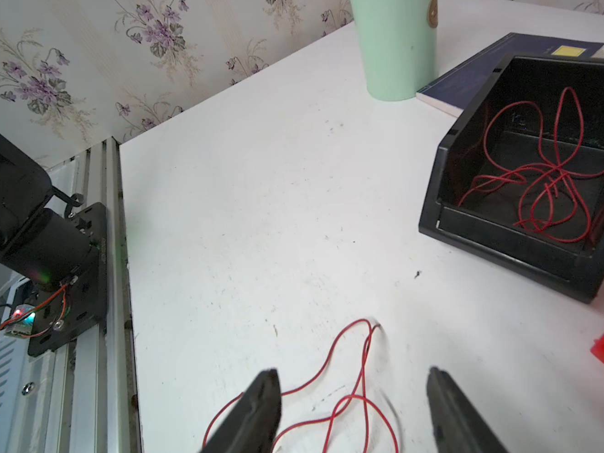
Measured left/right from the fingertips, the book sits 131 mm right.
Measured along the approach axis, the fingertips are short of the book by 356 mm.
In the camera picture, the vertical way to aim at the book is up.
